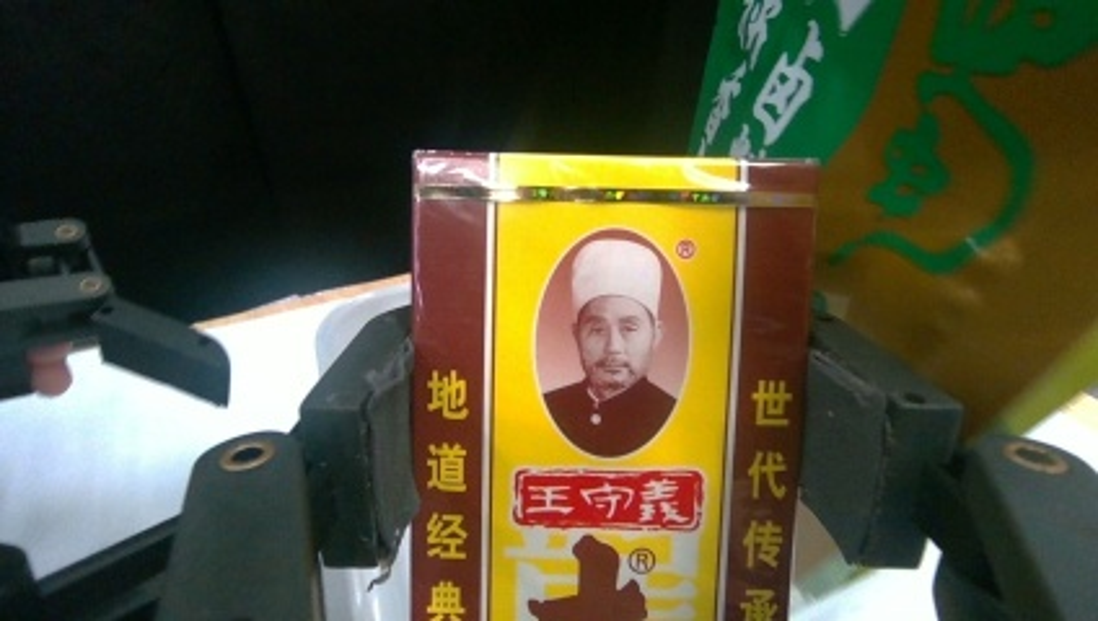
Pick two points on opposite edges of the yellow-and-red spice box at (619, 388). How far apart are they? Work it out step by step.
Real size ≈ 5.8 cm
Endpoints: (415, 384), (803, 392)
Apparent size = √((803 − 415)² + (392 − 384)²) = 388 px
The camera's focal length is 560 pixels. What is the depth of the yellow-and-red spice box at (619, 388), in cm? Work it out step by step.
Distance from the camera = focal length × real size / apparent size = 560 × 5.8 / 388 = 8.4 cm
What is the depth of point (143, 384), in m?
0.292
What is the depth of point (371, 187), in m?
1.121
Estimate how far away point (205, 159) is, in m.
0.956
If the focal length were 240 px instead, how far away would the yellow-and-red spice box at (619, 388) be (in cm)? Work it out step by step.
Distance from the camera = focal length × real size / apparent size = 240 × 5.8 / 388 = 3.6 cm
